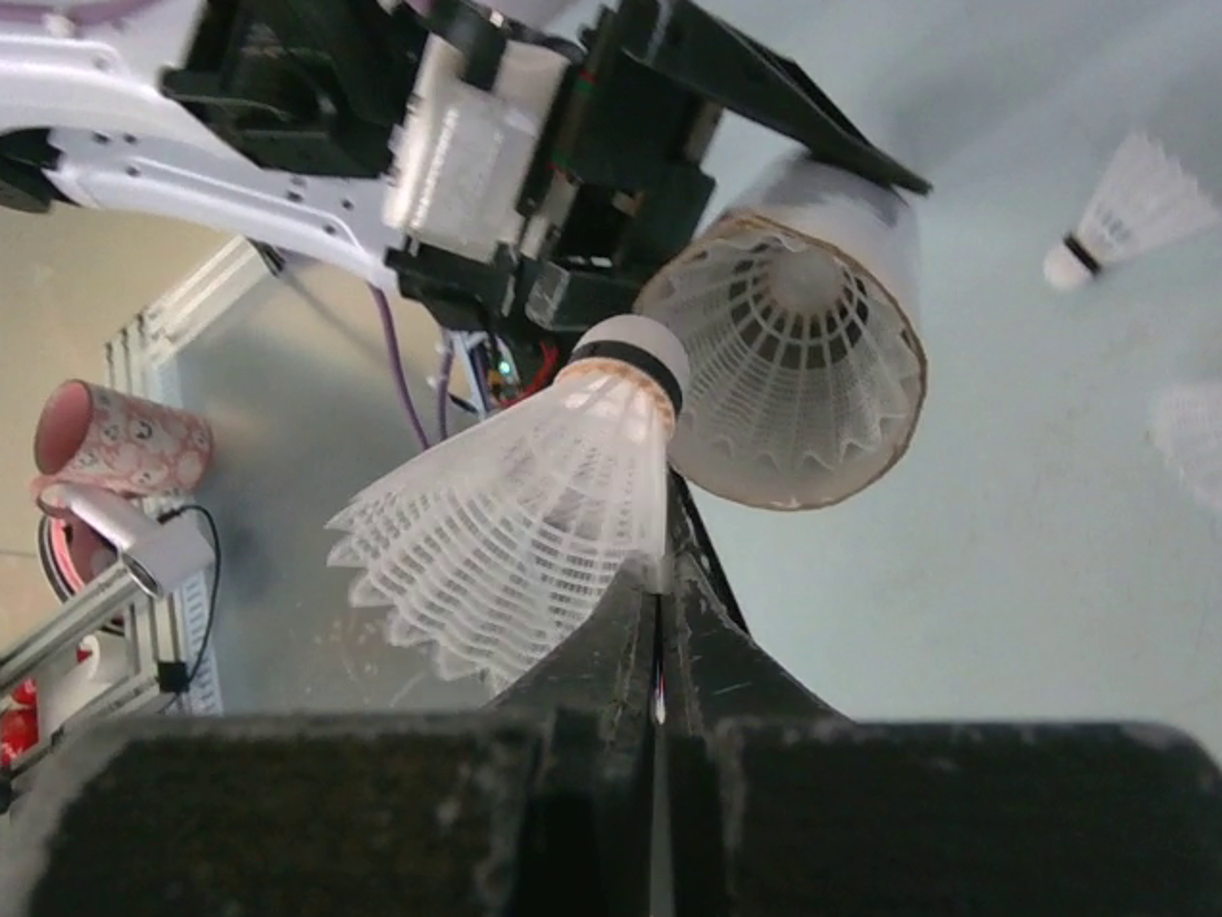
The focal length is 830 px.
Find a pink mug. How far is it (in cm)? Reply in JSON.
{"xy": [120, 443], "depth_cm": 72.2}
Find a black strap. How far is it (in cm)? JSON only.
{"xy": [617, 350], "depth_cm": 15.7}
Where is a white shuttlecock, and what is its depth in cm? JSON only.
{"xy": [1149, 206], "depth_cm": 40.6}
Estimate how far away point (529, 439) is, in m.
0.15
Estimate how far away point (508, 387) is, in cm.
63.3
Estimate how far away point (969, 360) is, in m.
0.48
